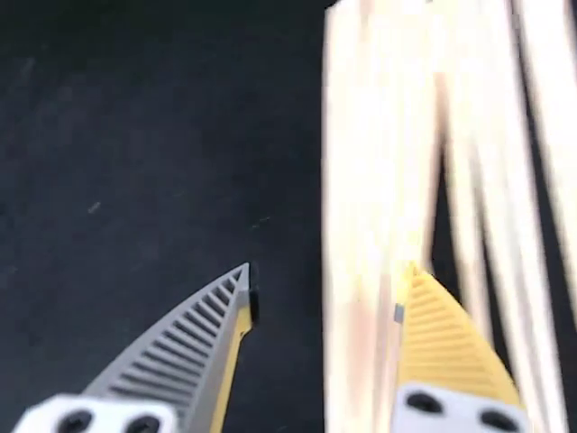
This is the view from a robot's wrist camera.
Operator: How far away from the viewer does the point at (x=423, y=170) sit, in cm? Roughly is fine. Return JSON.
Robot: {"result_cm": 14}
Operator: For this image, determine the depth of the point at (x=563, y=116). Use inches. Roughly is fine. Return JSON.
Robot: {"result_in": 6}
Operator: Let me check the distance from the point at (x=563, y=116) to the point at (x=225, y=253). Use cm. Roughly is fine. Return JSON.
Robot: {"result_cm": 13}
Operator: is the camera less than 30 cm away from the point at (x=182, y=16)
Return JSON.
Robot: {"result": true}
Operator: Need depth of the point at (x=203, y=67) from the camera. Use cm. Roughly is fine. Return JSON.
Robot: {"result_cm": 14}
